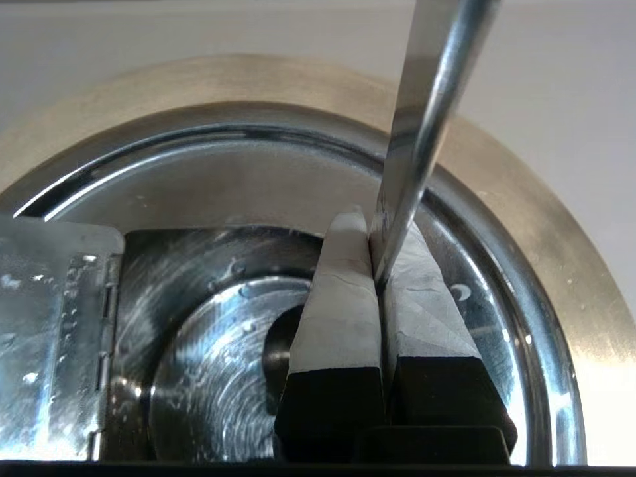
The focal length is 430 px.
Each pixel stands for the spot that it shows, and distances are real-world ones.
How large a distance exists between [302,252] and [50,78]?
15.0 centimetres

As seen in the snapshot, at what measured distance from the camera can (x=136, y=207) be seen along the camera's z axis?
179 millimetres

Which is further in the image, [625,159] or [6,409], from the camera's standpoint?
[625,159]

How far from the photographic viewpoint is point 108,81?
19.9 centimetres

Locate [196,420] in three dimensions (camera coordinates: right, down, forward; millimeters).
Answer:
(-43, 65, 154)

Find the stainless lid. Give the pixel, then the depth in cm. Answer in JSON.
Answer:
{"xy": [205, 371], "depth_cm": 15.9}

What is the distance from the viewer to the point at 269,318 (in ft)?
0.54

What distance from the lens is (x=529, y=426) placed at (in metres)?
0.15

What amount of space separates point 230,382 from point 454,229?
108mm

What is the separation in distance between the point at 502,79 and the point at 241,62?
131 mm

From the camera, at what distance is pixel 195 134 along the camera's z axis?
190mm

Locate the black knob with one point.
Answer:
(277, 352)

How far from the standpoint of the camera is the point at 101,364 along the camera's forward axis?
0.493 ft

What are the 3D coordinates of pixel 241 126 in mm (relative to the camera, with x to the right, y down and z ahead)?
(-33, -49, 191)

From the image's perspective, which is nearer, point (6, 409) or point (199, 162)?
point (6, 409)

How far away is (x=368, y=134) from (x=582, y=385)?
0.13 metres

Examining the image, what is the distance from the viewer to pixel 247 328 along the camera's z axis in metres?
0.16

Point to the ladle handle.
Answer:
(430,99)

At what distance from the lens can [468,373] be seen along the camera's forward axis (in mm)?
78

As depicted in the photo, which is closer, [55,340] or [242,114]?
[55,340]
